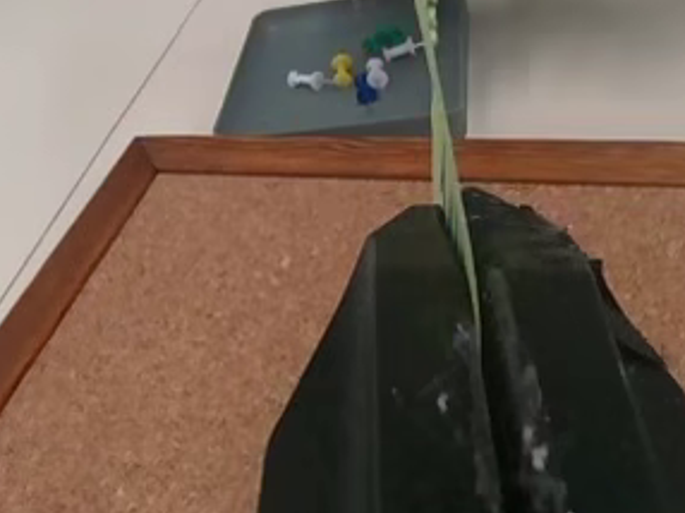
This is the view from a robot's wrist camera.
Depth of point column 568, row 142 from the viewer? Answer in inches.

10.9 in or so.

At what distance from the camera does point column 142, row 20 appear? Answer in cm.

Looks like 45.2 cm.

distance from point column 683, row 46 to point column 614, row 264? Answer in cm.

Looks like 11.7 cm.

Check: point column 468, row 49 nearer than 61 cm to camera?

Yep.

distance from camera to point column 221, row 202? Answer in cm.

That's 30.4 cm.

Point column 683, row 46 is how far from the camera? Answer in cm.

Maybe 32.0 cm.

